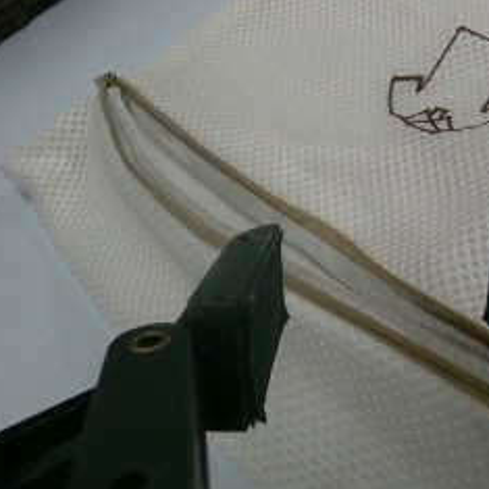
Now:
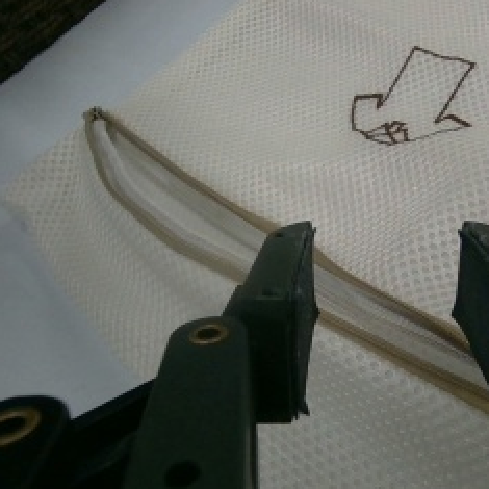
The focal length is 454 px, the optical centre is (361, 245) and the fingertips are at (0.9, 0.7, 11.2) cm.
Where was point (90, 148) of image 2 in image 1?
[105, 119]
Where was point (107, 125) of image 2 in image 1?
[122, 94]
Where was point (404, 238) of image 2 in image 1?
[452, 238]
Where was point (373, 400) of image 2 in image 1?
[389, 395]
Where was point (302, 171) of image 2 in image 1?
[335, 156]
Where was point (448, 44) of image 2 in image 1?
out of view
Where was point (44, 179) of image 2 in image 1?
[52, 149]
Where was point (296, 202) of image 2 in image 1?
[328, 190]
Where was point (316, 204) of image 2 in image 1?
[349, 193]
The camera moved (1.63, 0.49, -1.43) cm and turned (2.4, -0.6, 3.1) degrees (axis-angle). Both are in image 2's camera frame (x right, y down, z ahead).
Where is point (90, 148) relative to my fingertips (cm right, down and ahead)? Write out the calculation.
Match in image 1: (105, 119)
Lens distortion: small
Corrected for the turn = (105, 119) rotated by (-2.4, 0.6, -3.1) degrees = (108, 154)
Disparity in x = 108 − 90 = 18 px
Pixels from centre = 108 − 361 = -253 px
Depth = (focal length × move right − pixels from centre × move ahead) ÷ disparity = (454 × 1.63 − (-253) × (-1.43)) ÷ 18 = (740.02 − 361.79) ÷ 18 = 378.23 ÷ 18 = 21.0 cm
Right of the camera = (x − centre x) × depth ÷ focal length = (90 − 361) × 21.0 ÷ 454 = -12.5 cm
Down from the camera = (y − centre y) × depth ÷ focal length = (148 − 245) × 21.0 ÷ 454 = -4.5 cm
From the fingertips = (right, down, depth) − fingertips = (-12.5, -4.5, 21.0) − (0.9, 0.7, 11.2) = (-13.4, -5.2, 9.8) cm
Would the fingertips close on that exact spot? no
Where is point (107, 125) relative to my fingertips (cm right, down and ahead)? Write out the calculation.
Match in image 1: (122, 94)
Lens distortion: small
Corrected for the turn = (122, 94) rotated by (-2.4, 0.6, -3.1) degrees = (124, 128)
Disparity in x = 124 − 107 = 17 px
Pixels from centre = 124 − 361 = -237 px
Depth = (focal length × move right − pixels from centre × move ahead) ÷ disparity = (454 × 1.63 − (-237) × (-1.43)) ÷ 17 = (740.02 − 338.91) ÷ 17 = 401.11 ÷ 17 = 23.6 cm
Right of the camera = (x − centre x) × depth ÷ focal length = (107 − 361) × 23.6 ÷ 454 = -13.2 cm
Down from the camera = (y − centre y) × depth ÷ focal length = (125 − 245) × 23.6 ÷ 454 = -6.2 cm
From the fingertips = (right, down, depth) − fingertips = (-13.2, -6.2, 23.6) − (0.9, 0.7, 11.2) = (-14.1, -6.9, 12.4) cm
Would the fingertips close on that exact spot? no
